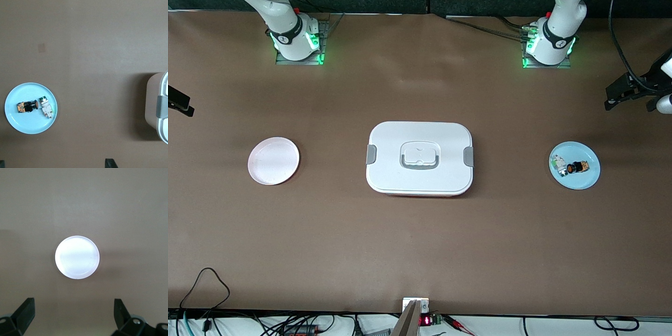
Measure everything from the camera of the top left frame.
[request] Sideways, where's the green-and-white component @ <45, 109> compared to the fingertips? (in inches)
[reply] 2.4 to the left
